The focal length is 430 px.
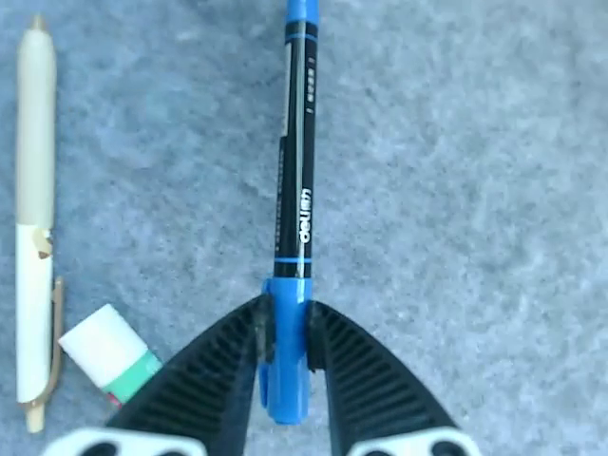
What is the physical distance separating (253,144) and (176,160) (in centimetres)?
2.8

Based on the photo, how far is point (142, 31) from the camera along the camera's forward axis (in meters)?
0.145

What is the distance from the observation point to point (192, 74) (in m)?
0.148

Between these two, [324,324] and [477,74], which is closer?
[324,324]

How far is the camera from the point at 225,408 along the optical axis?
86 mm

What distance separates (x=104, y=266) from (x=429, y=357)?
0.413 ft

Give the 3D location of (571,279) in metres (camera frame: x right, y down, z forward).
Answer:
(0.098, 0.020, 0.166)

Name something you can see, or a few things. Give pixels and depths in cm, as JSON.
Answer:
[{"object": "blue pen", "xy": [295, 209], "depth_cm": 12.4}]

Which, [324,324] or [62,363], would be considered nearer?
[324,324]

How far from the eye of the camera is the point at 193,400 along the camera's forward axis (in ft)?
0.284

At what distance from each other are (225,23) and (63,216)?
88mm

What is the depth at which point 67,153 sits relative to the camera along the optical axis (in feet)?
0.490

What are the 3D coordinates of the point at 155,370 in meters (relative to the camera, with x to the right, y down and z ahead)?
(-0.057, 0.050, 0.153)

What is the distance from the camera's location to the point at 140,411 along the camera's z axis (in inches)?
3.21

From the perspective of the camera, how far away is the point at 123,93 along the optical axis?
0.485ft

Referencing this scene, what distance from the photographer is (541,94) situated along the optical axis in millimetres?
156

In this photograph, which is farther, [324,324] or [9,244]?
[9,244]

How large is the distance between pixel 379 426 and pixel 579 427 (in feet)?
0.456
